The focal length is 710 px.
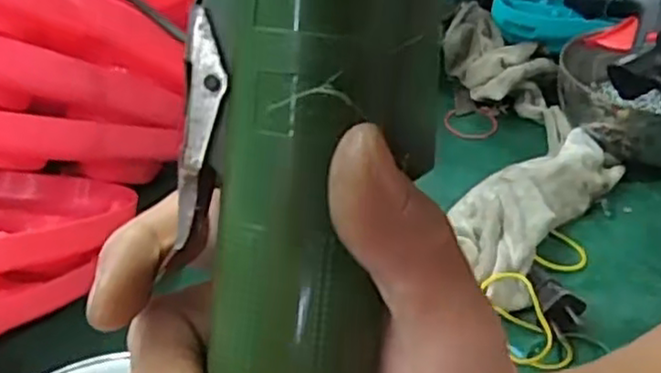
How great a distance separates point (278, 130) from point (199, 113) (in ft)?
0.072

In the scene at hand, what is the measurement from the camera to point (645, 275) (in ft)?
1.488

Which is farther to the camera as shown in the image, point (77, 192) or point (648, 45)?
point (648, 45)

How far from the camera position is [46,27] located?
0.365 metres

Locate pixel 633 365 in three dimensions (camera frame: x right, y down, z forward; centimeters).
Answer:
(10.1, 6.0, 23.7)

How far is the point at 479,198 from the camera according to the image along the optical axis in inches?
19.79

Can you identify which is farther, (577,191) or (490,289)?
(577,191)

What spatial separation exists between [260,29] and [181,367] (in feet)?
0.265

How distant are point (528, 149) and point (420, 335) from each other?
1.379 feet

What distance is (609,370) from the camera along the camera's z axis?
0.762 feet

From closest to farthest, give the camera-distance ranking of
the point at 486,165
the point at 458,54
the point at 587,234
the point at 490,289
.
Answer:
the point at 490,289
the point at 587,234
the point at 486,165
the point at 458,54

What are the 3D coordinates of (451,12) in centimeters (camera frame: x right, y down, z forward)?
(10.5, -15.1, 61.6)

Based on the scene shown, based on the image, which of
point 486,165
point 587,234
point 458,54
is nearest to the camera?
point 587,234

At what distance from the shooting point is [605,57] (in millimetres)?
564

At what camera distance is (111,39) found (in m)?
0.386

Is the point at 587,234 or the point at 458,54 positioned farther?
the point at 458,54

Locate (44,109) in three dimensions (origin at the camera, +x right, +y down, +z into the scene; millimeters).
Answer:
(-158, -43, 391)

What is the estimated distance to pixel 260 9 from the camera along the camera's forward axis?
0.149 meters

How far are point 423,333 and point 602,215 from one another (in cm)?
37.8

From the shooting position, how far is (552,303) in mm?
403

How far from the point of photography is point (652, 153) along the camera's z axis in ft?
1.625

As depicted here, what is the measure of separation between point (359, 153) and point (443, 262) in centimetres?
3.1

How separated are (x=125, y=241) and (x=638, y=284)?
37.2cm
